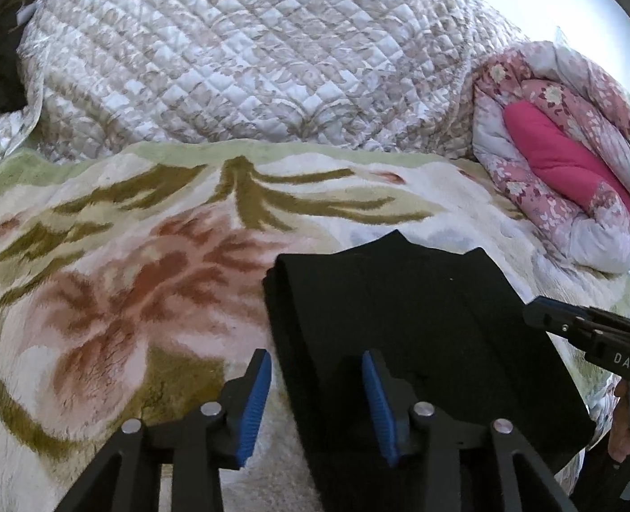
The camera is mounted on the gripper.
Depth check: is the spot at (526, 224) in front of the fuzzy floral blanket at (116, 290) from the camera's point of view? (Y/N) N.
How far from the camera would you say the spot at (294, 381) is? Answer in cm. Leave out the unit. 13.0
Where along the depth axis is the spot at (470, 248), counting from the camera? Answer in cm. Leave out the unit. 26.9
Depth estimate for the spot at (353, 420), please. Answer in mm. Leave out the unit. 106
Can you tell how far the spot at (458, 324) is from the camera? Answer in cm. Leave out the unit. 16.3
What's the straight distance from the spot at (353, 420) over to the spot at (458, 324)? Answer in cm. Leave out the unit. 10.1
